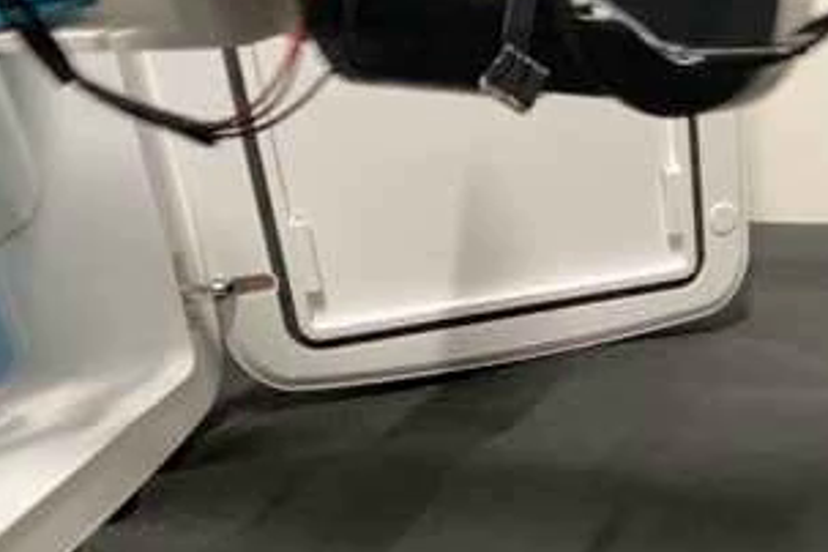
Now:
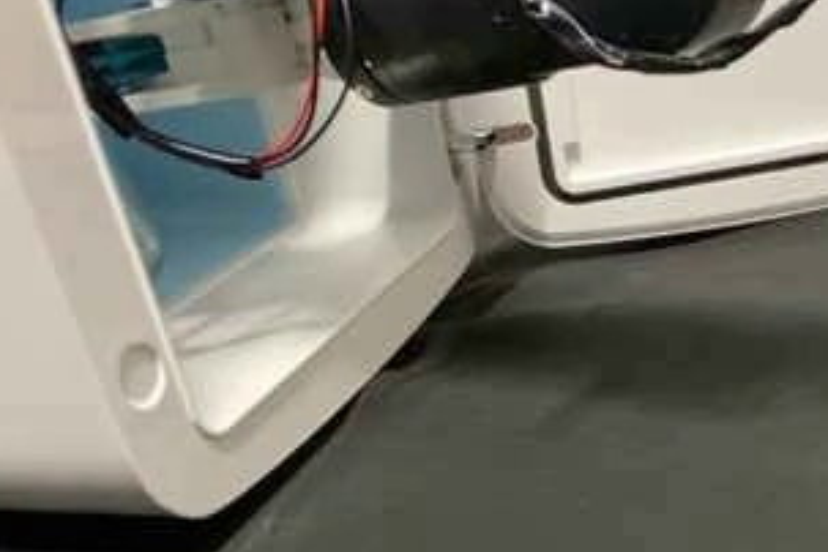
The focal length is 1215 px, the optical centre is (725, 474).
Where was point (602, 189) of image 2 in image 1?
[346, 335]
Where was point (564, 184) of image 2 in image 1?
[307, 331]
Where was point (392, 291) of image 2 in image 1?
[117, 444]
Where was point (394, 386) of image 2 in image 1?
[116, 541]
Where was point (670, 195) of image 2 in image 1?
[415, 339]
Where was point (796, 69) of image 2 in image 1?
[535, 225]
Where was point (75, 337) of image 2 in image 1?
out of view
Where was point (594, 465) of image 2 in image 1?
out of view
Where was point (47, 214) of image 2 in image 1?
out of view
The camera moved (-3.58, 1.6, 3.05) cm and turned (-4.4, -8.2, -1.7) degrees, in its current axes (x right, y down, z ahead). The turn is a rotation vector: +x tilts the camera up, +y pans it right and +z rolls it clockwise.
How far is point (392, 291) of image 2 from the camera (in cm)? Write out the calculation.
In image 1: (117, 444)
Lens distortion: too large to triangulate
Depth ≈ 47.8 cm
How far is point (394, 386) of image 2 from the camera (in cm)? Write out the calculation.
In image 1: (116, 541)
Lens distortion: too large to triangulate
Depth ≈ 46.1 cm
